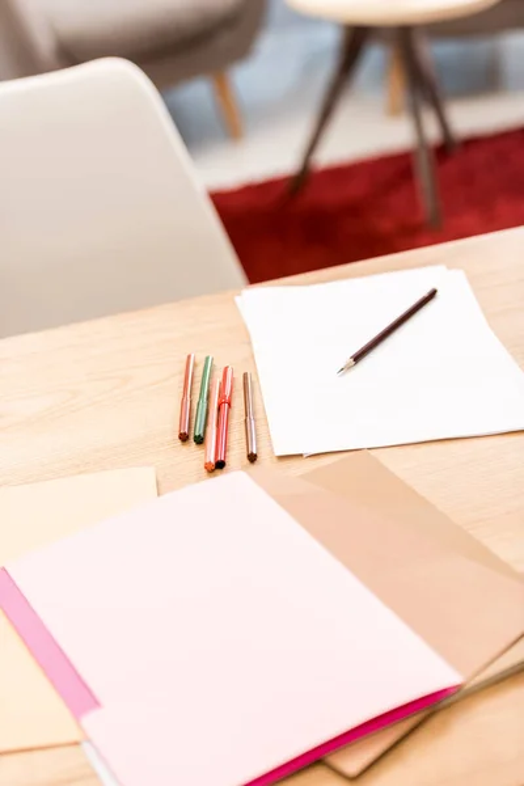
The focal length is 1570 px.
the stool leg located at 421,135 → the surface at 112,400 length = 6 ft.
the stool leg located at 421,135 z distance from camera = 11 ft.
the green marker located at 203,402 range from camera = 6 ft.
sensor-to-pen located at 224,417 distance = 5 ft.
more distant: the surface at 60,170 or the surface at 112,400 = The surface at 60,170.
